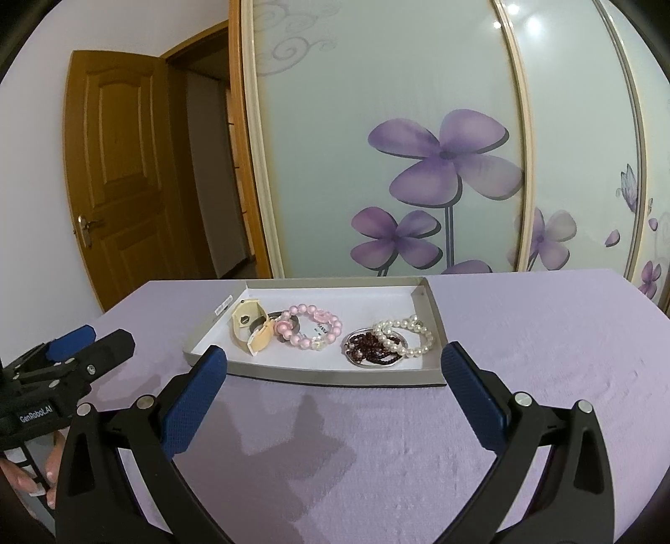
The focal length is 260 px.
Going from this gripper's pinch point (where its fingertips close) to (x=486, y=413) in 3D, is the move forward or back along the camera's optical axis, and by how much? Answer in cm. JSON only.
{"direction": "back", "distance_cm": 6.5}

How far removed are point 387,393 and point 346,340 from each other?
94mm

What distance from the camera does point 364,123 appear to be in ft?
2.038

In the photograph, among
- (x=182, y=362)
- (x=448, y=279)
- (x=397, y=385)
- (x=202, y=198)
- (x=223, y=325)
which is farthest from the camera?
(x=202, y=198)

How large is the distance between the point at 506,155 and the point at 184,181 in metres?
1.866

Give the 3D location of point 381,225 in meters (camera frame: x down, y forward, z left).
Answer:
(-0.134, 0.739, -0.136)

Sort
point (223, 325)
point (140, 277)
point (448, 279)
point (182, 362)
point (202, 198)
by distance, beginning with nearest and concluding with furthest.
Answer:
point (182, 362) → point (223, 325) → point (448, 279) → point (140, 277) → point (202, 198)

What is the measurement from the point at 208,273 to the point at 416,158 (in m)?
1.747

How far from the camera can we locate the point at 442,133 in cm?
59.4

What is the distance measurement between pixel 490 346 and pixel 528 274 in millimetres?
236

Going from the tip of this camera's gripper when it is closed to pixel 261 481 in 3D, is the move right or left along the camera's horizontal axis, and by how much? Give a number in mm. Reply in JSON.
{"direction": "left", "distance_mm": 58}

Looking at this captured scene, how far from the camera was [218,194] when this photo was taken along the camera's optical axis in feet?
6.899

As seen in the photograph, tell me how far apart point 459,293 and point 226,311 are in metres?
0.355

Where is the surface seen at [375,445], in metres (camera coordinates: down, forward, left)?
(0.139, 0.171, -0.032)

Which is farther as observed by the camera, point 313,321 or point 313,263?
point 313,263

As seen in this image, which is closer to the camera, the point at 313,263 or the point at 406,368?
the point at 406,368

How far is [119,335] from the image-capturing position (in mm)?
108

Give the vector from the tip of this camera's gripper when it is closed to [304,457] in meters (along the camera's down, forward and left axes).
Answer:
(0.111, 0.037, 0.025)

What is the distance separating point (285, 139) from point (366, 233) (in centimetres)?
37.1

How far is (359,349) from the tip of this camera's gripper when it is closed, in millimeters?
154

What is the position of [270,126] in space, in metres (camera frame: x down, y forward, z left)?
(-0.428, 0.660, 0.190)

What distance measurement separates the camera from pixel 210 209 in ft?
6.413

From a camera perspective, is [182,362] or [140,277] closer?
[182,362]

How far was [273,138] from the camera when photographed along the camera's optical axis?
26.58 inches

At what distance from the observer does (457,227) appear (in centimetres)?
69.9

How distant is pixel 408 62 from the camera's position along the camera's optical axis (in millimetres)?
518

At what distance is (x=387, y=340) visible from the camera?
0.889 feet
